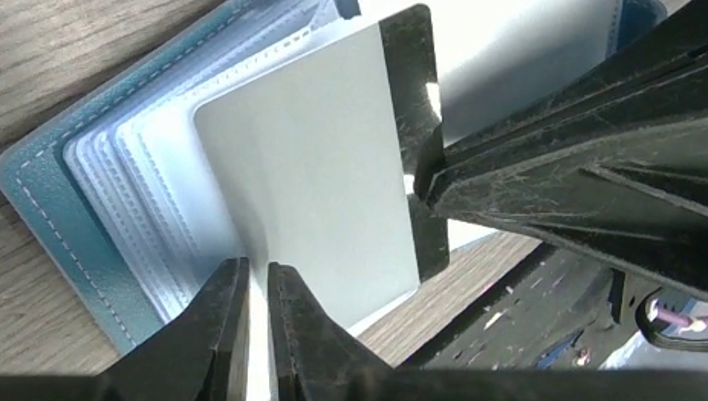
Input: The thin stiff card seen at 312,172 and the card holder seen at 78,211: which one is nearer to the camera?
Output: The card holder.
